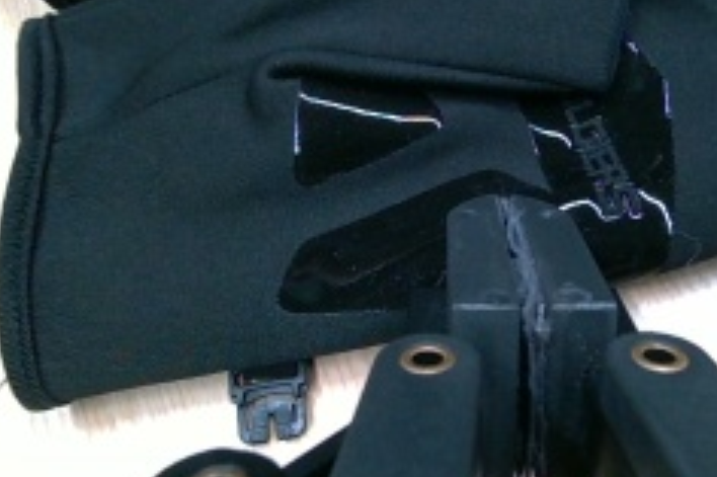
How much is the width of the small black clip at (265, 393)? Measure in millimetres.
About 11 mm
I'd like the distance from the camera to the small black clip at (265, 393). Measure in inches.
About 4.2 in
